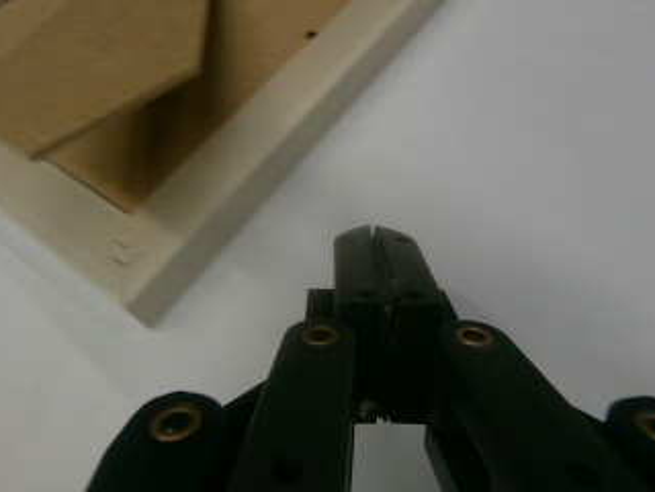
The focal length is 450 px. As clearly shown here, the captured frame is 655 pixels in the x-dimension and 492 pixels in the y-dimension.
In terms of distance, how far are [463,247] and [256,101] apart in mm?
93

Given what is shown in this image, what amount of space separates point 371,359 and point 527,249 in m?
0.09

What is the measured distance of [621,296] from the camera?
13.5 cm

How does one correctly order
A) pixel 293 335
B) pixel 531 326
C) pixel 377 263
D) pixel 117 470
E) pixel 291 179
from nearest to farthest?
pixel 117 470 → pixel 293 335 → pixel 377 263 → pixel 531 326 → pixel 291 179

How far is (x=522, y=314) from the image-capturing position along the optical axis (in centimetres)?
13.4

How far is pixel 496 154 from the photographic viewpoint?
0.543ft

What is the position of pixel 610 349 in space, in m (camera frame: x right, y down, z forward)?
(0.082, 0.030, 0.127)

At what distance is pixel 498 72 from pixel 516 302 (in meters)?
0.10

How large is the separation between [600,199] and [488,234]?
0.137ft

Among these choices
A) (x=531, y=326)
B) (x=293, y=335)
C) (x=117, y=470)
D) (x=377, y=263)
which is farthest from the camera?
(x=531, y=326)

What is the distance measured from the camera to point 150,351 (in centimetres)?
13.8

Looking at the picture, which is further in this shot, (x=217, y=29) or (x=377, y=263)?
(x=217, y=29)

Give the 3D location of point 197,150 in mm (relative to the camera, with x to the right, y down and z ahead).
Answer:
(-46, -34, 159)

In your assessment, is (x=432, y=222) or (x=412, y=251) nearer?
(x=412, y=251)

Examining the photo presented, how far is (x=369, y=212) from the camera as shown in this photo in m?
0.16

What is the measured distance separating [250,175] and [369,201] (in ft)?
0.14

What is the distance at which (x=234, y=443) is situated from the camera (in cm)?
6.1

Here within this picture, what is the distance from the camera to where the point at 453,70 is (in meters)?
0.19

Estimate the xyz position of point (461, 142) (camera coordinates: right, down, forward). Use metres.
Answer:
(0.051, -0.040, 0.170)

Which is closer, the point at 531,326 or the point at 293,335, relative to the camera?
the point at 293,335

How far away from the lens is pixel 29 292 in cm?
15.1

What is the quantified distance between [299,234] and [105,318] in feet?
0.23

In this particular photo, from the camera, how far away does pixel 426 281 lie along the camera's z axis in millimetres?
85
